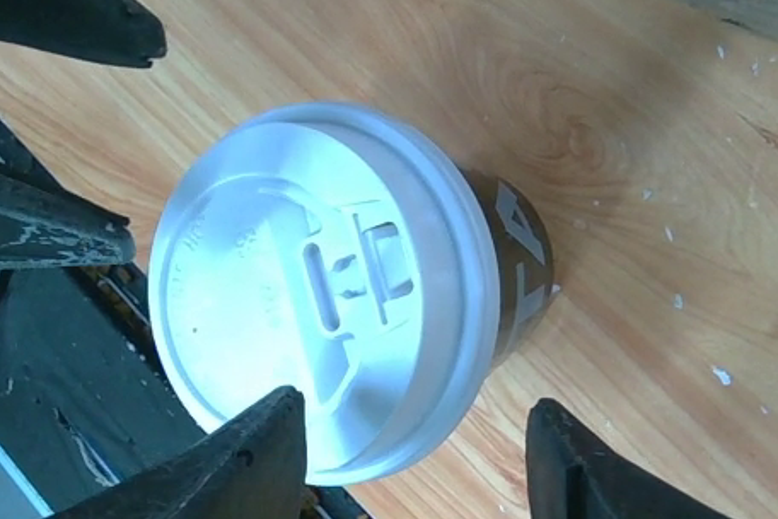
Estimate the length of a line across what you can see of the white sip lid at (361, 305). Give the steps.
Actual span ≈ 8.4 cm
Opposite edges: (168, 206), (488, 371)
Apparent span = sqrt((488 - 168)^2 + (371 - 206)^2) = 360 px
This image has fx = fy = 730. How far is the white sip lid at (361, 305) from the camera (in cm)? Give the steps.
Distance = focal length * actual span / apparent span = 730 * 8.4 / 360 = 17.0 cm
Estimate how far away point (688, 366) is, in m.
0.230
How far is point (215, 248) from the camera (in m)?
0.169
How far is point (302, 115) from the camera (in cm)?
16.1
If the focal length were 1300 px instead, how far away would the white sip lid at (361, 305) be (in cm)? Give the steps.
Distance = focal length * actual span / apparent span = 1300 * 8.4 / 360 = 30.3 cm
